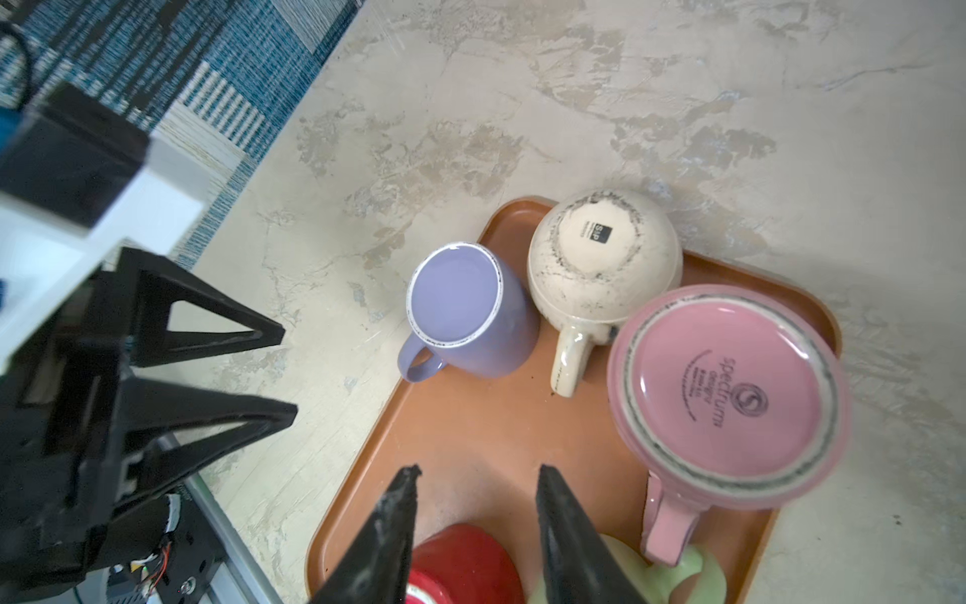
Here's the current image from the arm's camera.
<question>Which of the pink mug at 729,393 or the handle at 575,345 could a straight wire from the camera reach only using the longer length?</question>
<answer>The handle</answer>
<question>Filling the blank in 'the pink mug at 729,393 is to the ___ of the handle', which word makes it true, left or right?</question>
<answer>Right</answer>
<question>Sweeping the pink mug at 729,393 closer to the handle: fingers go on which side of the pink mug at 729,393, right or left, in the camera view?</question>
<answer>Right</answer>
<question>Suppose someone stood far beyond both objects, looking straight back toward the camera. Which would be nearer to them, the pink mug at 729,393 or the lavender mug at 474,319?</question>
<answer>The lavender mug</answer>
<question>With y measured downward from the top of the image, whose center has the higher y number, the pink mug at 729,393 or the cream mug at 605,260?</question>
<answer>The pink mug</answer>
